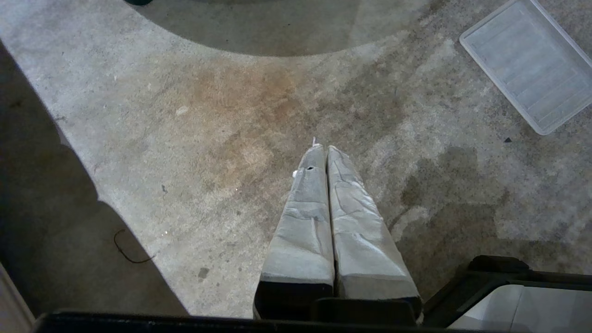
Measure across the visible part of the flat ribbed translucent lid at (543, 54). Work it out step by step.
Real size: about 18.7 cm
Edge pixels: (500, 91), (567, 34)
Apparent size = sqrt((567 - 500)^2 + (91 - 34)^2) = 88 px
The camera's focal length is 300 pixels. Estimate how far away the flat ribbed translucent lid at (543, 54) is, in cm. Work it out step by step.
Depth = focal length * real size / apparent size = 300 * 18.7 / 88 = 63.8 cm
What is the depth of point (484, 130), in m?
0.60
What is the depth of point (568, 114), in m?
0.60
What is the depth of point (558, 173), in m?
0.58
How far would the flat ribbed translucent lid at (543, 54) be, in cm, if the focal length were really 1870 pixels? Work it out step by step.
Depth = focal length * real size / apparent size = 1870 * 18.7 / 88 = 397.4 cm
